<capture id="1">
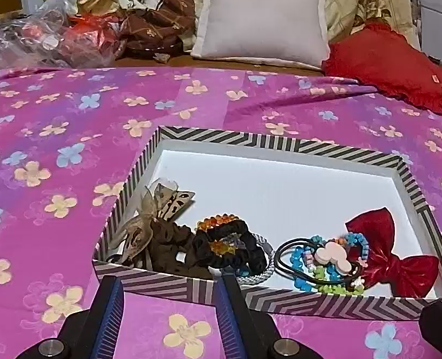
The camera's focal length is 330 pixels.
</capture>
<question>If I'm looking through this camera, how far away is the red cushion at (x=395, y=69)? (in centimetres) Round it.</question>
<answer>approx. 72 centimeters</answer>
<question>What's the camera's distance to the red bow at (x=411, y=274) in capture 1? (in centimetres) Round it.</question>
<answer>approx. 27 centimeters</answer>
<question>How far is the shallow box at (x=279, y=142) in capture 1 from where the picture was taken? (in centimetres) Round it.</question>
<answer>approx. 41 centimeters</answer>
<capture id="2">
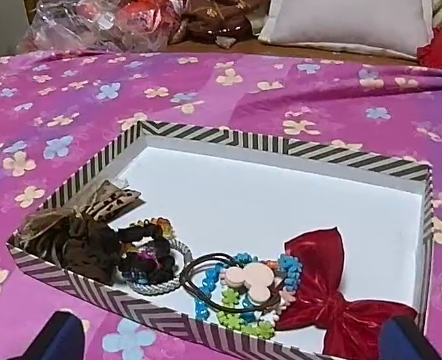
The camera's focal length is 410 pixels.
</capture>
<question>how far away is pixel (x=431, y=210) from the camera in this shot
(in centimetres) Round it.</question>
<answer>approx. 29 centimeters</answer>
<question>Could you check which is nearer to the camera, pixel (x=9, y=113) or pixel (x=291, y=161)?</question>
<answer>pixel (x=291, y=161)</answer>
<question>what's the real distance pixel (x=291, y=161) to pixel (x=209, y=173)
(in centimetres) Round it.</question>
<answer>approx. 9 centimeters</answer>
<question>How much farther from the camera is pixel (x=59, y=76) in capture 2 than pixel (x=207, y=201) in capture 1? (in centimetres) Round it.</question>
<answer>43 centimeters</answer>
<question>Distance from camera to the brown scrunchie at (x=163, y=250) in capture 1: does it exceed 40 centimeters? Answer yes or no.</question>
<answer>no</answer>
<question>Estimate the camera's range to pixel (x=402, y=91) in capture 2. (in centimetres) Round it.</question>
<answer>approx. 57 centimeters</answer>
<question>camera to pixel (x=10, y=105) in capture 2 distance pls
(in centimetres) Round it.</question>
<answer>approx. 68 centimeters</answer>
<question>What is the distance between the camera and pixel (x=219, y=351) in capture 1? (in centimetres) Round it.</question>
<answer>approx. 22 centimeters</answer>
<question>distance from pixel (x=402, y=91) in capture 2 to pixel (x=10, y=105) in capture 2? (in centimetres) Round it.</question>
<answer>approx. 68 centimeters</answer>
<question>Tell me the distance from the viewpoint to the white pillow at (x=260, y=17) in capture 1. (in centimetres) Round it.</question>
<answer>approx. 88 centimeters</answer>
